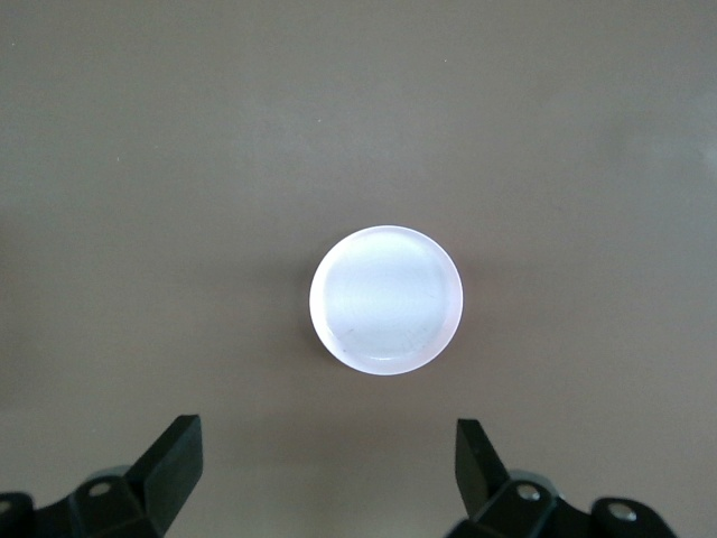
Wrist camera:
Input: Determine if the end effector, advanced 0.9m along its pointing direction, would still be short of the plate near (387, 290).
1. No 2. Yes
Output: 1
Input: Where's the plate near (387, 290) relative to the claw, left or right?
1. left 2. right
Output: 2
